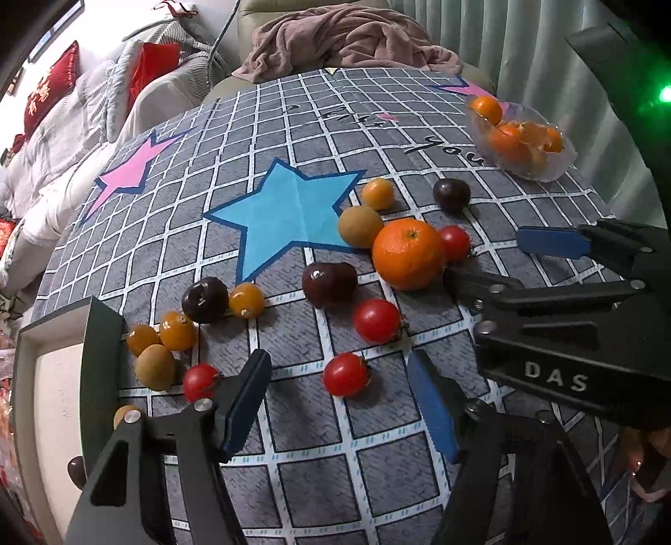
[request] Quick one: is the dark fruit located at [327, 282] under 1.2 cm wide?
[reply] no
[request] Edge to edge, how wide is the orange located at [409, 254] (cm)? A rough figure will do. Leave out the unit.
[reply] 4
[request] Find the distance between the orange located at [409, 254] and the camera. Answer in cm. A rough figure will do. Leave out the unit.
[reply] 12
